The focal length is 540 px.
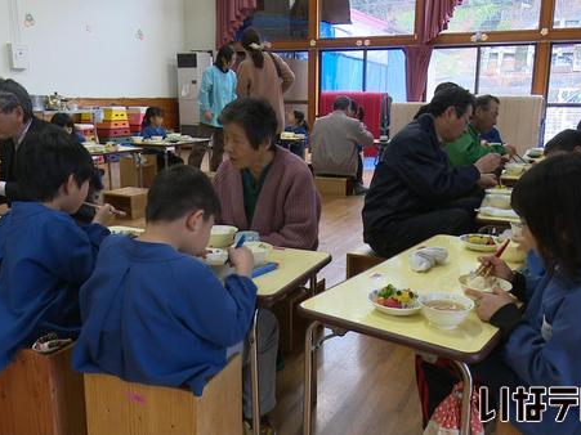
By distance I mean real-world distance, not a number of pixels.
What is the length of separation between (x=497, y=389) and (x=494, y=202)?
155cm

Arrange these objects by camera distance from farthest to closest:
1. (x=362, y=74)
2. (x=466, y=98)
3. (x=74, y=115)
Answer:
(x=362, y=74), (x=74, y=115), (x=466, y=98)

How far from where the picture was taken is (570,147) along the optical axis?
3052 mm

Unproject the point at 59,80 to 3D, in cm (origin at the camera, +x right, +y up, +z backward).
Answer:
(-390, 232, -927)

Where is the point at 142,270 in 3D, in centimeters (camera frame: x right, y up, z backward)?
(-35, -13, -131)

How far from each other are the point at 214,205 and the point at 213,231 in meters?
0.52

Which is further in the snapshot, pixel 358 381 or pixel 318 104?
pixel 318 104

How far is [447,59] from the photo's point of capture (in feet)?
32.2

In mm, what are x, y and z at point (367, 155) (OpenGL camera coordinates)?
(1489, 1203, -10428)

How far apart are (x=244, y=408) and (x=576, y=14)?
9163 millimetres

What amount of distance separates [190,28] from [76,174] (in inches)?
442

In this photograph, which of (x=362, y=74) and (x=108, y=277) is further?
(x=362, y=74)

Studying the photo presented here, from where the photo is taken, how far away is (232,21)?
11555mm

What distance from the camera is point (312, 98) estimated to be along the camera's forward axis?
36.6ft

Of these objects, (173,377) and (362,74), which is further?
(362,74)

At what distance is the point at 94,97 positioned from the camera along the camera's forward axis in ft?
32.8

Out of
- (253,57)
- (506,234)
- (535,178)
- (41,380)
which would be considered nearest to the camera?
(535,178)

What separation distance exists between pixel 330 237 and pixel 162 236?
12.1 feet

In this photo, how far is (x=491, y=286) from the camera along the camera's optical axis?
1.57m

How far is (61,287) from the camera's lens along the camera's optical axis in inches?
66.1

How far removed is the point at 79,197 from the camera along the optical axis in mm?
1755

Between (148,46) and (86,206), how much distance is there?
31.8ft

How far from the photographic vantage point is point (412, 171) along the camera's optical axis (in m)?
2.70
